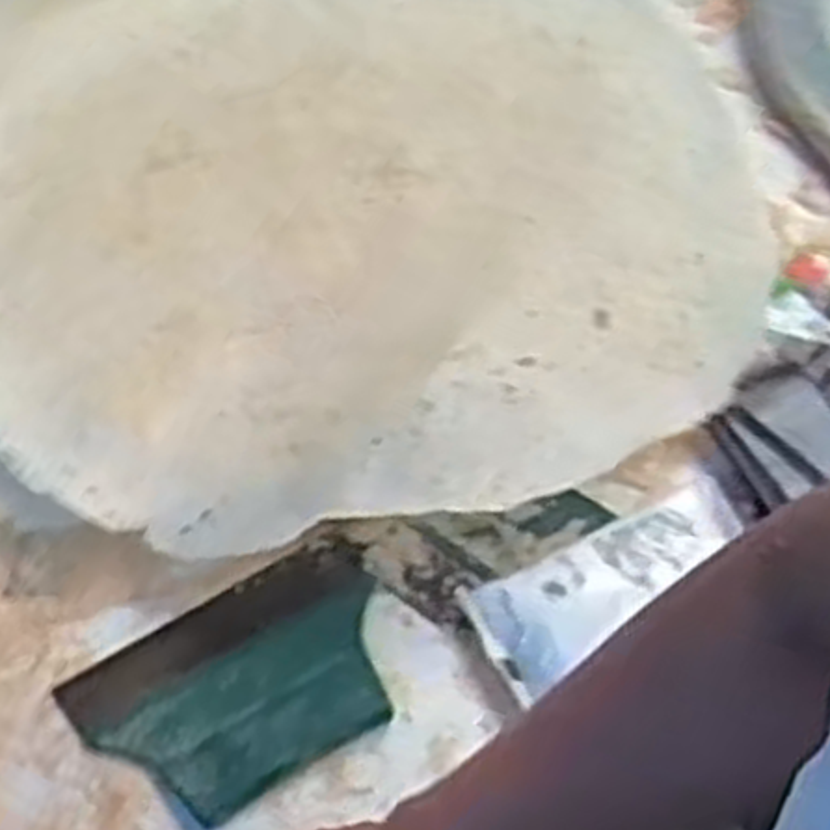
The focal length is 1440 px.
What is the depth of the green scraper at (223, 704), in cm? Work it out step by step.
Edges: (84, 745), (373, 580)
Real span ≈ 19.0 cm
Apparent span = sqrt((373 - 84)^2 + (745 - 580)^2) = 333 px
Distance = focal length * real span / apparent span = 1440 * 19.0 / 333 = 82.2 cm
